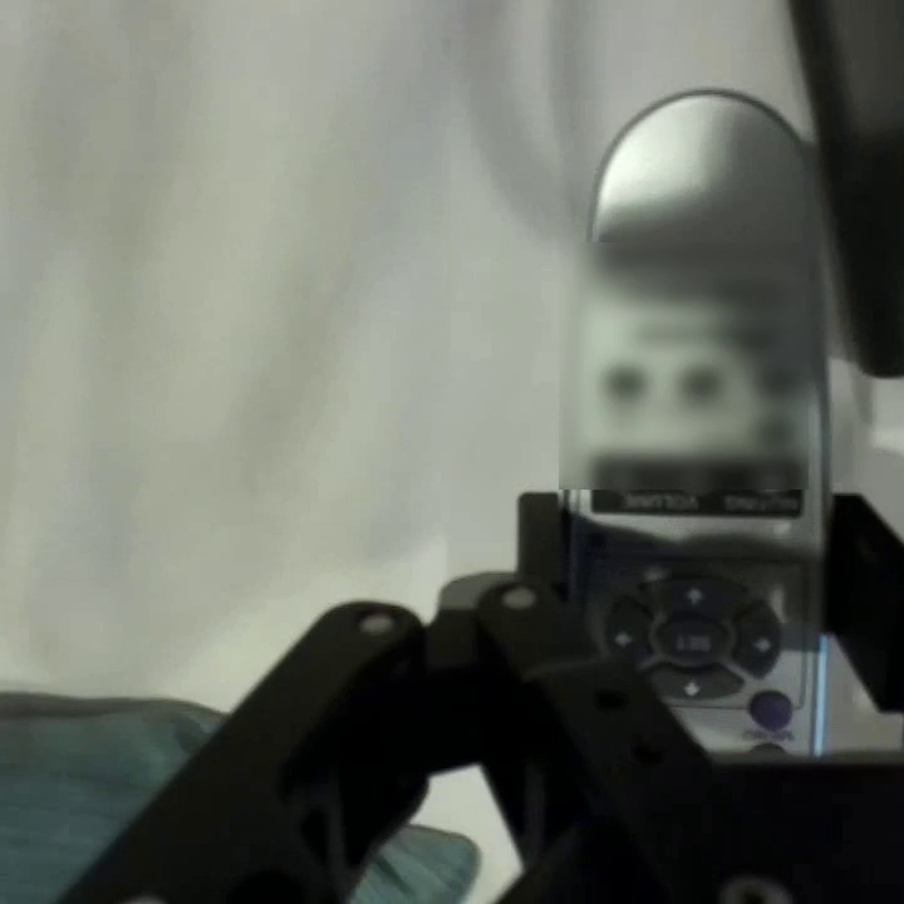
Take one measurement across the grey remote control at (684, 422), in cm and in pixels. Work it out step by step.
True size ≈ 4.3 cm
Endpoints: (564, 422), (825, 422)
Apparent size = 825 - 564 = 261 px
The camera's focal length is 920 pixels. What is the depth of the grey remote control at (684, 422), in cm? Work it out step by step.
Depth = focal length * true size / apparent size = 920 * 4.3 / 261 = 15.2 cm
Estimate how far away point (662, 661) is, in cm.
16.2
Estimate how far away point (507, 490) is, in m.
0.22
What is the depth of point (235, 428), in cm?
23.0
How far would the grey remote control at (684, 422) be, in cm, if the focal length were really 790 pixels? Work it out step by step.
Depth = focal length * true size / apparent size = 790 * 4.3 / 261 = 13.0 cm
